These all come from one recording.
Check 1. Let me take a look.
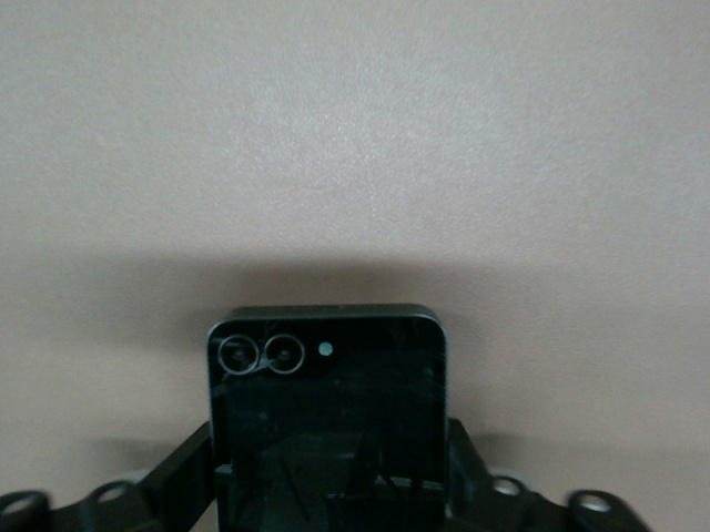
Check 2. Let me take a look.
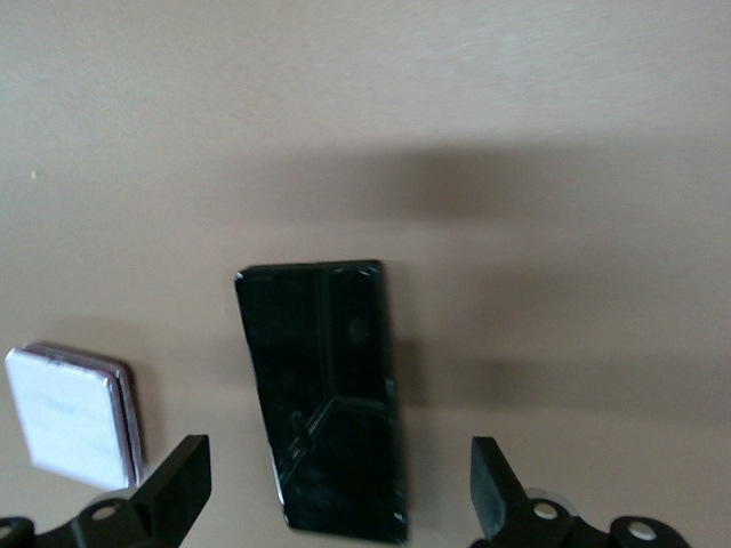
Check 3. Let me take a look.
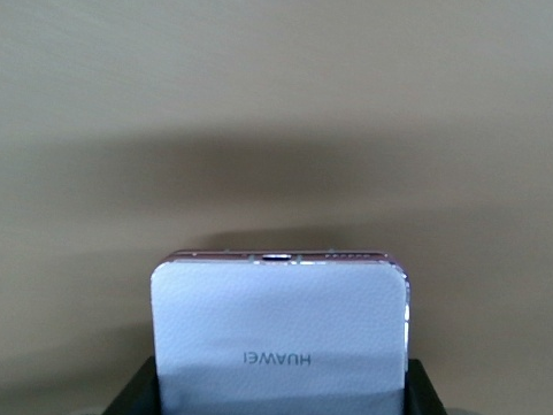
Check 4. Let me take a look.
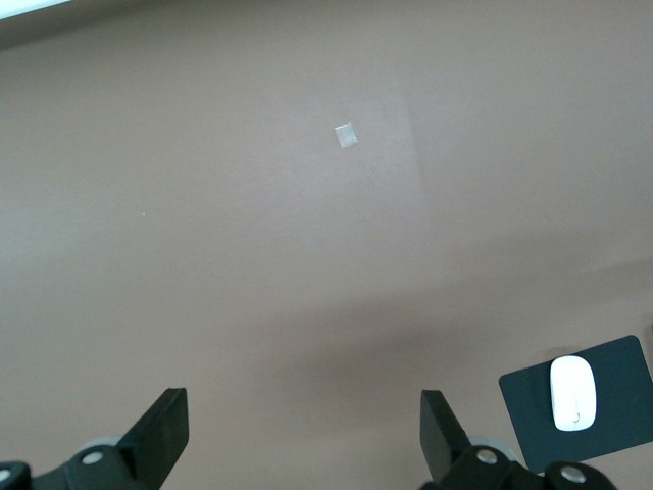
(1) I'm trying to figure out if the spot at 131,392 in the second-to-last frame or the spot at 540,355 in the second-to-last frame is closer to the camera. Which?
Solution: The spot at 131,392 in the second-to-last frame
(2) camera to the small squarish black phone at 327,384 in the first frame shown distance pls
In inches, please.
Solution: Approx. 4.8 inches
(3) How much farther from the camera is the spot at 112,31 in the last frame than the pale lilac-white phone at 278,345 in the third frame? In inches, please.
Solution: 17.7 inches
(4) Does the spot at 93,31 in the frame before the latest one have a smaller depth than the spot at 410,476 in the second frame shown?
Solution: Yep
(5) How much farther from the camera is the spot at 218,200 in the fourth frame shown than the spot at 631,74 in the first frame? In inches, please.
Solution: 18.1 inches
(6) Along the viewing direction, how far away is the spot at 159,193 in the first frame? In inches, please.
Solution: Approx. 5.1 inches
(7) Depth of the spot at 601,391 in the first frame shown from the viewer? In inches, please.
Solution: Approx. 5.6 inches
